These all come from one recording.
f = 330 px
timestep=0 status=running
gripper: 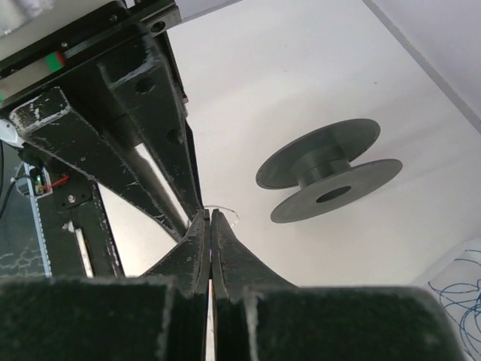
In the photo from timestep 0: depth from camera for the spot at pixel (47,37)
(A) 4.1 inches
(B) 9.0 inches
A

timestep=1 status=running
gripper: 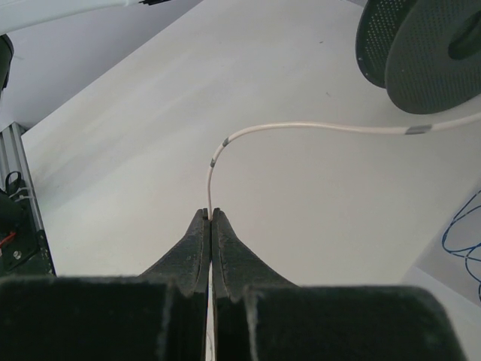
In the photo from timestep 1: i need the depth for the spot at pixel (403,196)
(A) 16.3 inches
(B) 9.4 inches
A

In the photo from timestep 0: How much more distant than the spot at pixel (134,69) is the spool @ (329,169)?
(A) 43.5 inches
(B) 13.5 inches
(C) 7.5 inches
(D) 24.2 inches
B

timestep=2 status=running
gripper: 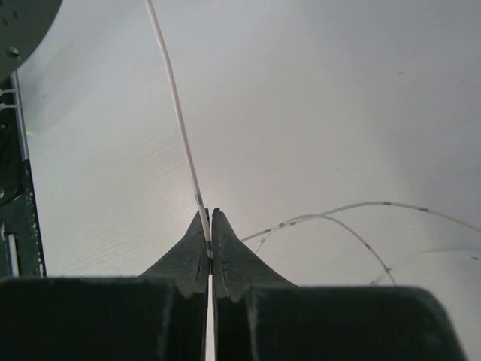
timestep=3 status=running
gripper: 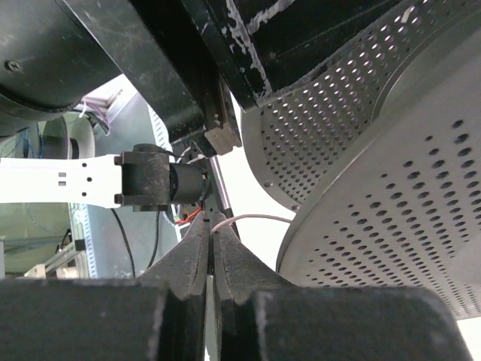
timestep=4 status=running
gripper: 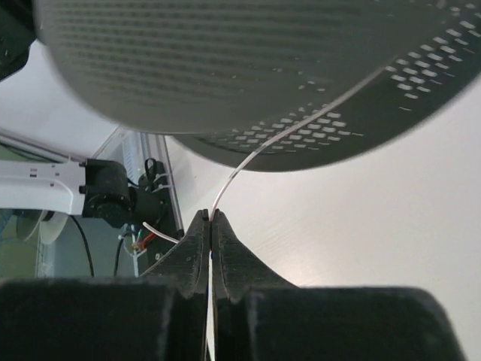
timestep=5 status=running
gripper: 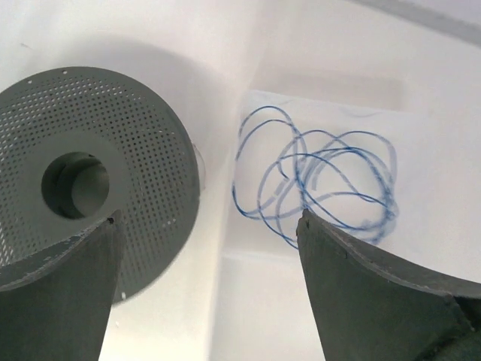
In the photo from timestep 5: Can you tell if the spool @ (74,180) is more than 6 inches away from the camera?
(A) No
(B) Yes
B

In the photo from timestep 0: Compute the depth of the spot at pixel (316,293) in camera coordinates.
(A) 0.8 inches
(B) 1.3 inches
B

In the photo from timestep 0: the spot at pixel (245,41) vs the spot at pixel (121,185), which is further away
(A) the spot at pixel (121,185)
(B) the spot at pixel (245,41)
B

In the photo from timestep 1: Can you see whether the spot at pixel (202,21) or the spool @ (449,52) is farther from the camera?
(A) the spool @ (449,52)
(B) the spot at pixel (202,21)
B

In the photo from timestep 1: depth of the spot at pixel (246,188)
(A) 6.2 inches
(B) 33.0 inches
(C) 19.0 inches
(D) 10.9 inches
C

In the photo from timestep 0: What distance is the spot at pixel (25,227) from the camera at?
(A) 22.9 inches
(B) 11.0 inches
A

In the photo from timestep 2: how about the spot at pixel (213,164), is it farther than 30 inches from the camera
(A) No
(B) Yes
A

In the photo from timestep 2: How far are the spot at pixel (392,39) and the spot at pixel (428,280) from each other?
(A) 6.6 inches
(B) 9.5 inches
A

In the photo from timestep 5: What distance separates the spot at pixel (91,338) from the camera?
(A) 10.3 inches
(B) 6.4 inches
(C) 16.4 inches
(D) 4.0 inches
D

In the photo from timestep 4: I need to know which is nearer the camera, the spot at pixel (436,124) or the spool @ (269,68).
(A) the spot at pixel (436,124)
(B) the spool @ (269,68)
B

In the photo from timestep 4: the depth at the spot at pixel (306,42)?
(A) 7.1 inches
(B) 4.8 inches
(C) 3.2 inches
C

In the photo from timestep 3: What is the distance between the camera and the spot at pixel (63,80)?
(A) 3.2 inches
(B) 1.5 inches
A

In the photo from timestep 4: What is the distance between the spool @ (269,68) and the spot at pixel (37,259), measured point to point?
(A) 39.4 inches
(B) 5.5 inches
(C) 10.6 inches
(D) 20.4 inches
A

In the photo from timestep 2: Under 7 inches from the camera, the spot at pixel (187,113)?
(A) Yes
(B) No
B

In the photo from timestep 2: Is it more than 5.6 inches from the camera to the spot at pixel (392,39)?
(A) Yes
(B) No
A

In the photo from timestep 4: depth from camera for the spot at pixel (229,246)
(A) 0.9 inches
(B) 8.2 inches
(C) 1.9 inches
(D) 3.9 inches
D

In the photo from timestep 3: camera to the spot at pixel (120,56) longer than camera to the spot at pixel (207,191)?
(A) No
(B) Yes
A

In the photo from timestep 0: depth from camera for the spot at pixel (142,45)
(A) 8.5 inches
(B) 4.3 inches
B

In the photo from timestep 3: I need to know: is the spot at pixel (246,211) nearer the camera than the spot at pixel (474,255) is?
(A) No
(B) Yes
A

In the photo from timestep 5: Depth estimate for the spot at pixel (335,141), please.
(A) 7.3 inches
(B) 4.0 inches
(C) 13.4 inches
C

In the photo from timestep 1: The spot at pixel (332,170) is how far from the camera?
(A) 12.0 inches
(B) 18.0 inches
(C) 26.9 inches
B

